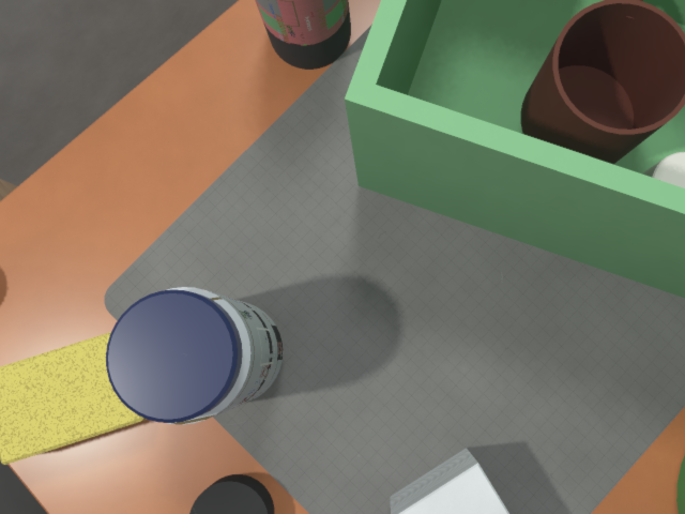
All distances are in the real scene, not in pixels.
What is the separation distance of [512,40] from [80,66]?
2.208ft

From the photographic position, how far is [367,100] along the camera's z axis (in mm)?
307

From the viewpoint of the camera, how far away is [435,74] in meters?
0.480

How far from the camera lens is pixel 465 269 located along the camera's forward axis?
46.4cm

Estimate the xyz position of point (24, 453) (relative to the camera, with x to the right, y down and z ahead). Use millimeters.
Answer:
(-196, 121, 429)

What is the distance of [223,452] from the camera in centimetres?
45.9

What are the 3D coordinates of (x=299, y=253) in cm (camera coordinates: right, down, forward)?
(-3.0, -0.3, 47.2)

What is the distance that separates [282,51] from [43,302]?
0.240 meters

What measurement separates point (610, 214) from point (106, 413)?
0.320m

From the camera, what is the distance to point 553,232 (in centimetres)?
40.7

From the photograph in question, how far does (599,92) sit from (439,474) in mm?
284

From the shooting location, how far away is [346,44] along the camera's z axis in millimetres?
485

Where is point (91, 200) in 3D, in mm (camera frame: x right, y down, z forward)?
(-176, -40, 487)

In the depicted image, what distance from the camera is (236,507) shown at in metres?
0.431

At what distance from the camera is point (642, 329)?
0.451 meters

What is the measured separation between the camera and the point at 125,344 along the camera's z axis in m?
0.333

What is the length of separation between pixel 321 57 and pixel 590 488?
0.345 metres
